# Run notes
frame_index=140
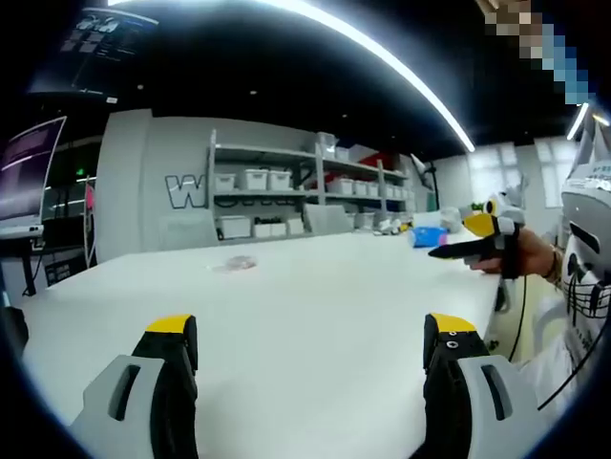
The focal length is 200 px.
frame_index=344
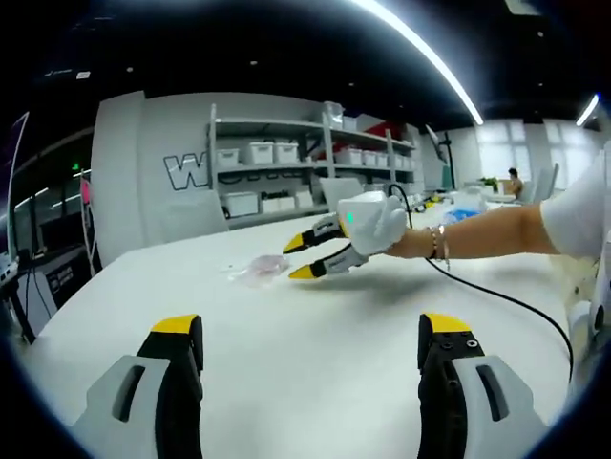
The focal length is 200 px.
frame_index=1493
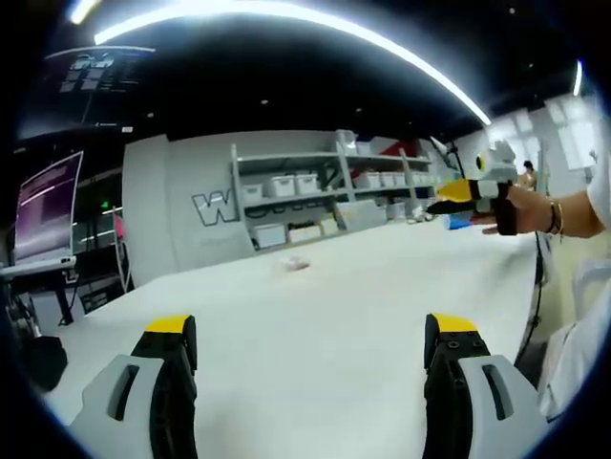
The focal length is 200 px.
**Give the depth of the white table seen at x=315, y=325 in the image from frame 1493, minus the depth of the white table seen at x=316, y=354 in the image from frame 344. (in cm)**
3 centimeters

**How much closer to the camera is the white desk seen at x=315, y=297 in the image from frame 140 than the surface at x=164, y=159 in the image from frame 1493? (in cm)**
192 centimeters

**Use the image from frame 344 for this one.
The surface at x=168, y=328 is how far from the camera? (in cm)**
about 8 centimeters

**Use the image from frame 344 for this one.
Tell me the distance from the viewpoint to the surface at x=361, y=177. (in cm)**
about 336 centimeters

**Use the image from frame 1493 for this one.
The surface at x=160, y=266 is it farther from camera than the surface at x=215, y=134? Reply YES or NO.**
NO

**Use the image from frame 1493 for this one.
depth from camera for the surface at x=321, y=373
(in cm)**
about 12 centimeters

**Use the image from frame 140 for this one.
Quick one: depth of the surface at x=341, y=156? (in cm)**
about 312 centimeters

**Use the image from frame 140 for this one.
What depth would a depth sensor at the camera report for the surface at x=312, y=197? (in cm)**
about 296 centimeters

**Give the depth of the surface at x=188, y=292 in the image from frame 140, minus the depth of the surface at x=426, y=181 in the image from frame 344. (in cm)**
-412 centimeters

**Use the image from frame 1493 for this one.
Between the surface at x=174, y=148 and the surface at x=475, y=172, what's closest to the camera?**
the surface at x=174, y=148

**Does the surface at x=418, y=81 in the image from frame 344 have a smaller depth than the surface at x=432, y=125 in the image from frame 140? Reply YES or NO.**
YES

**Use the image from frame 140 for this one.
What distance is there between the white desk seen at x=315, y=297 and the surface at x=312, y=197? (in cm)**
about 273 centimeters

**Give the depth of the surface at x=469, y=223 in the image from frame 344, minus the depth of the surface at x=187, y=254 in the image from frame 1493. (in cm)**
-198 centimeters

